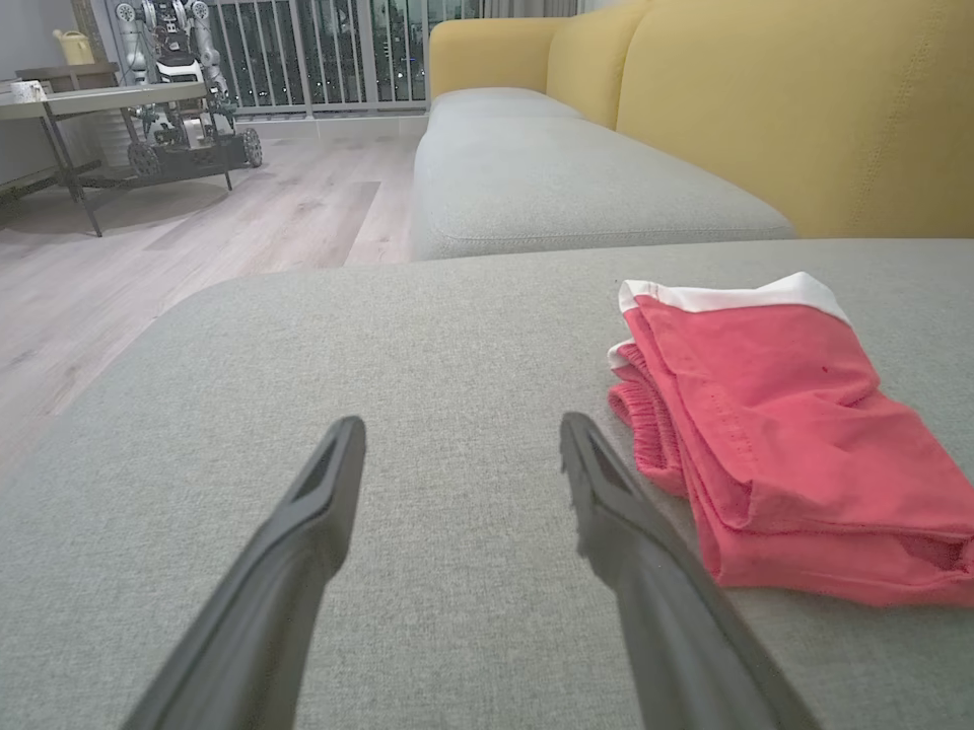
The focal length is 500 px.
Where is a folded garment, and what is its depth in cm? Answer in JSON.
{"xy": [784, 426], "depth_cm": 21.1}
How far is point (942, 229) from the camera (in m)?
0.653
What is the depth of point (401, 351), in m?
0.337
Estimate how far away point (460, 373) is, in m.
0.311
